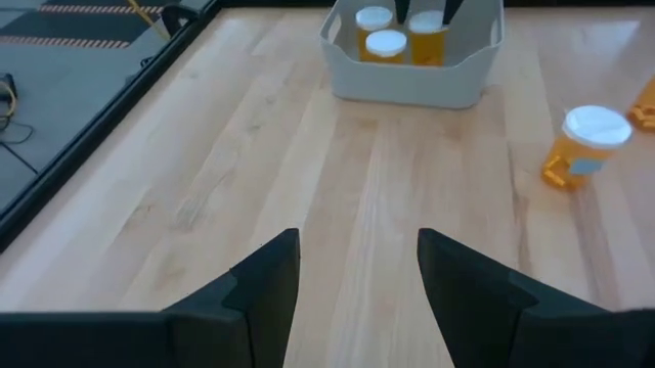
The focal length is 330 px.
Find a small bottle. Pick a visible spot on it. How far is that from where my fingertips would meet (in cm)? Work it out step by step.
Where the fingertips would meet: at (360, 244), depth: about 11.0 cm
Small bottle: at (597, 129), depth: about 26.1 cm
Forward = object depth - fingertip depth = 26.1 - 11.0 = 15.1 cm
Right of the fingertips: about 20.3 cm
Down from the fingertips: about -6.5 cm
Distance = sqrt(forward^2 + right^2 + down^2) = sqrt(15.1^2 + 20.3^2 + (-6.5)^2) = 26.1 cm
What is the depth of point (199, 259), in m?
0.305
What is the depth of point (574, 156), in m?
0.276
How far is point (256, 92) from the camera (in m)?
0.453
